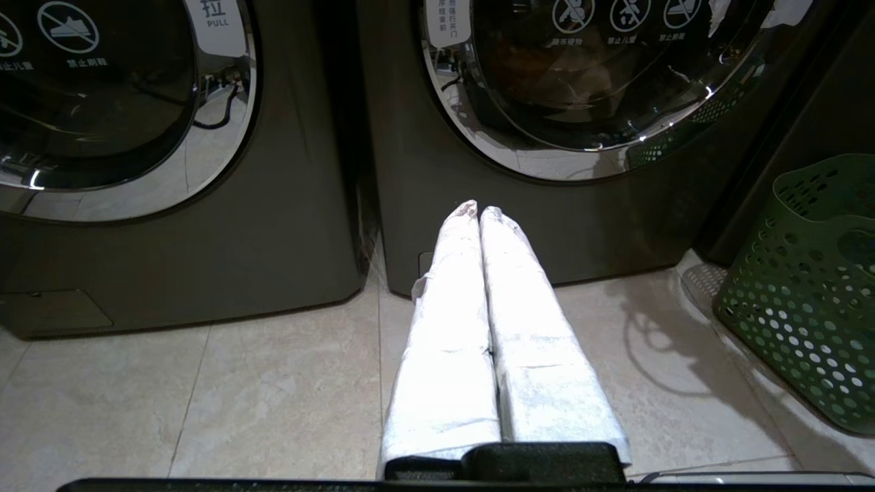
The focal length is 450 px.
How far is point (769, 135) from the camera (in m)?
0.79
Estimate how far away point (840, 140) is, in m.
0.77
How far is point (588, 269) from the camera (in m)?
0.94
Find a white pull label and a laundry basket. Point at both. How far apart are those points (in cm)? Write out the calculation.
White pull label: pixel (451, 28), depth ≈ 55.8 cm
Laundry basket: pixel (794, 303), depth ≈ 72.6 cm
Difference across the image ≈ 67.5 cm
Depth difference = 72.6 − 55.8 = 16.8 cm
Distance = √(difference across the image² + depth difference²) = √(67.5² + 16.8²) = 69.6 cm
